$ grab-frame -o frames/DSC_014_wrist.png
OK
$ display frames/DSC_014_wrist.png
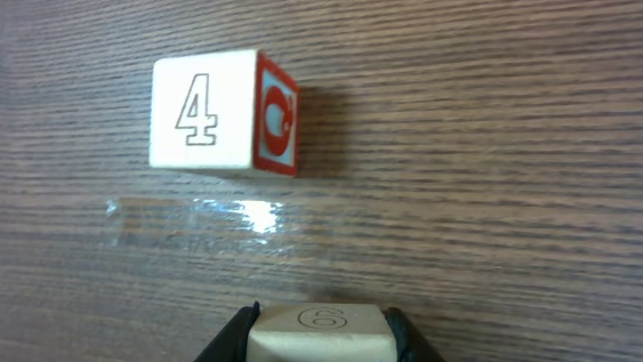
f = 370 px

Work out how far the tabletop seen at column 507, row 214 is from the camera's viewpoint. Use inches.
4

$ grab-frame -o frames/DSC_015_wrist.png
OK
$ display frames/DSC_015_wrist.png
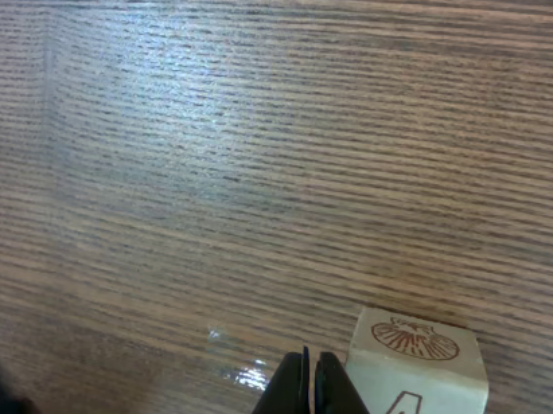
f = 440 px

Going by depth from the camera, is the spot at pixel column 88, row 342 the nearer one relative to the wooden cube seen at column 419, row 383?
No

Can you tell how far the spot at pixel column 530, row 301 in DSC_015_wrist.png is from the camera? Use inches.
4

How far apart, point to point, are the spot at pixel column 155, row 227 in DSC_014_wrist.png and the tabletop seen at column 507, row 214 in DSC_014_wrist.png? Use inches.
4

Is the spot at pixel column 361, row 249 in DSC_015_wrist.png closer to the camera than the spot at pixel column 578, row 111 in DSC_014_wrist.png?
No

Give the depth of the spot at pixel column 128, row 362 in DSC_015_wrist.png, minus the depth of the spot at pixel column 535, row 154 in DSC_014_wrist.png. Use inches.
2

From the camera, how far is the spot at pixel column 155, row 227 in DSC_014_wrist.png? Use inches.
5

